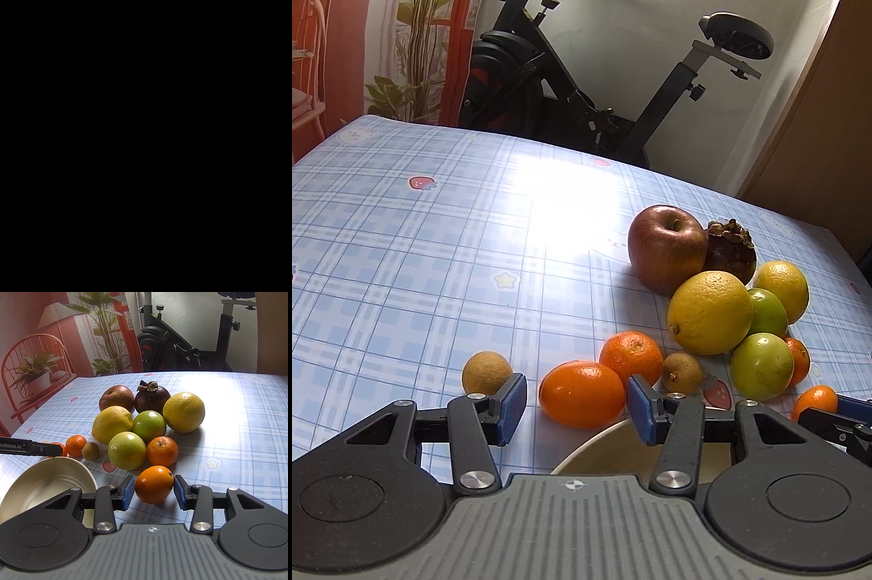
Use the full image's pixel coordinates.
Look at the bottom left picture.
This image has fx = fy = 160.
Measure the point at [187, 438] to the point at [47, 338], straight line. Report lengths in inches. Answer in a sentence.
A straight line from the point at [187, 438] to the point at [47, 338] would be 36.2 inches long.
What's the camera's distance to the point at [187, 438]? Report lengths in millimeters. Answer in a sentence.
Seen from the camera, the point at [187, 438] lies at a depth of 227 millimeters.
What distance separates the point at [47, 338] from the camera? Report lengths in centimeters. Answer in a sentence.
The camera sees the point at [47, 338] at a depth of 67.4 centimeters.
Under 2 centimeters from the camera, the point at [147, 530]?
no
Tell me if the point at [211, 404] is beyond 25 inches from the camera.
no
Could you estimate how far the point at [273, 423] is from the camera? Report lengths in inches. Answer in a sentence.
The z-distance from the camera to the point at [273, 423] is 7.8 inches.
